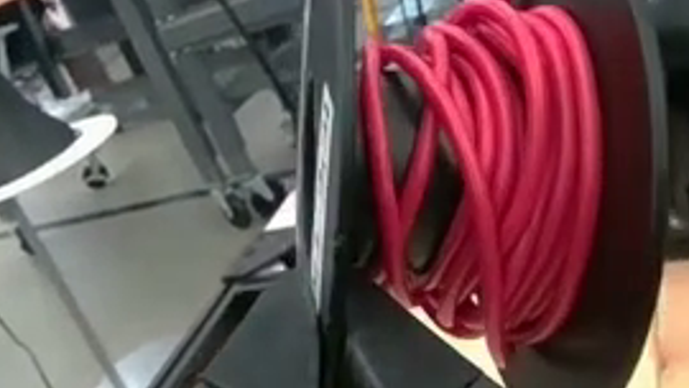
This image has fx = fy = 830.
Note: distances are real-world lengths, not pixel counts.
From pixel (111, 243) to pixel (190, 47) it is 0.94 m.
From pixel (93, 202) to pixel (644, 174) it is 3.55 m.
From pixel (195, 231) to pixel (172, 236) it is 0.09 m.
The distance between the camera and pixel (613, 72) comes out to 0.12 m.
